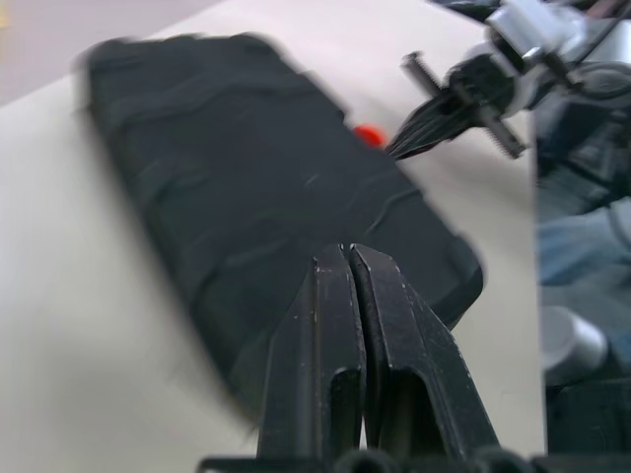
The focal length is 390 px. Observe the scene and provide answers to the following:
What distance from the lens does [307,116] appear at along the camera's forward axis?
0.807 ft

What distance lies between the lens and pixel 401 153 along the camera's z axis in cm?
29.0

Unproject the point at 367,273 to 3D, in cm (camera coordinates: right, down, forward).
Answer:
(1.0, 0.7, 7.5)

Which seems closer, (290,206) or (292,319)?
(292,319)

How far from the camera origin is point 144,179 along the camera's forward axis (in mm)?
196

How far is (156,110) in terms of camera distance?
220mm

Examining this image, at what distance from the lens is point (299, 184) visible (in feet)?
0.688

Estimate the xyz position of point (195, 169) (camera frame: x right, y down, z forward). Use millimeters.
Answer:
(-60, -36, 199)

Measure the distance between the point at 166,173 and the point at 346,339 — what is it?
0.164 m

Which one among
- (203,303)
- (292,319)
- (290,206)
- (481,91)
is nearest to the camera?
(292,319)

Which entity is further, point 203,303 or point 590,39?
point 590,39

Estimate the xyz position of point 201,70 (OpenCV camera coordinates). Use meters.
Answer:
(-0.073, -0.111, 0.253)

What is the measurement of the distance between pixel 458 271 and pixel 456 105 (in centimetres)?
14.6

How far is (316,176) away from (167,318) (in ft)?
0.350

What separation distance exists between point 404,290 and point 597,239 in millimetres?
1075

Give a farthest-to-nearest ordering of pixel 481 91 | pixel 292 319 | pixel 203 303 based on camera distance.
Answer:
pixel 481 91 > pixel 203 303 > pixel 292 319

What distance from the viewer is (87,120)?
0.845 feet

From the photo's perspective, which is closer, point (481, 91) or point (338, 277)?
point (338, 277)

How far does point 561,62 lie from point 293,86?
18.2 centimetres

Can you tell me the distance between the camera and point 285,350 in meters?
0.060

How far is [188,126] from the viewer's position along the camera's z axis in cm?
21.8

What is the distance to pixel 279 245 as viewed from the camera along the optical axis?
0.182 metres

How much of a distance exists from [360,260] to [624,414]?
1.180 feet
